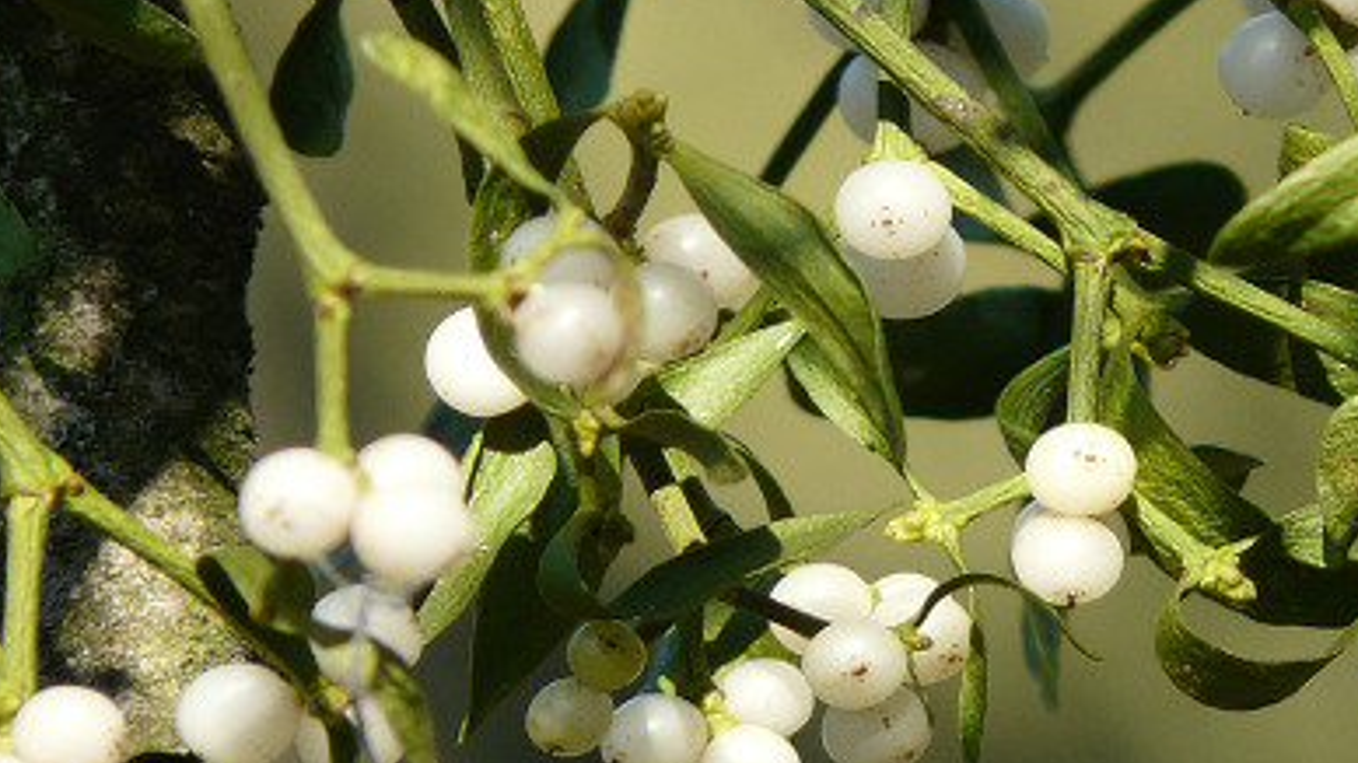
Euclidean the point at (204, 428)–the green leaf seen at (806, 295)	0.13 m.
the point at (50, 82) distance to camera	0.41 m.
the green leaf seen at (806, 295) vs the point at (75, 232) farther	The point at (75, 232).
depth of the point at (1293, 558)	0.35 m.
